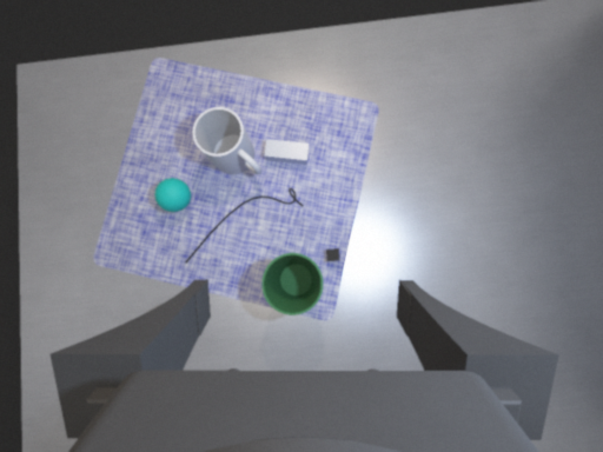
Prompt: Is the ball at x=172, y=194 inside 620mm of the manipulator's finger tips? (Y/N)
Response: Y.

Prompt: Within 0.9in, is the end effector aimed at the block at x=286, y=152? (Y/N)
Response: N.

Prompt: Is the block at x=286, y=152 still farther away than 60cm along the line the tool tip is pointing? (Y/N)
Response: N.

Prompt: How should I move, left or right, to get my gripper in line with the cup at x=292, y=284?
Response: Left.

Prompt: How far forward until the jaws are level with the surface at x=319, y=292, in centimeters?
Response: About 27.4cm.

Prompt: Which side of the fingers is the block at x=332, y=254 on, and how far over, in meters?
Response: Right by 0.048m.

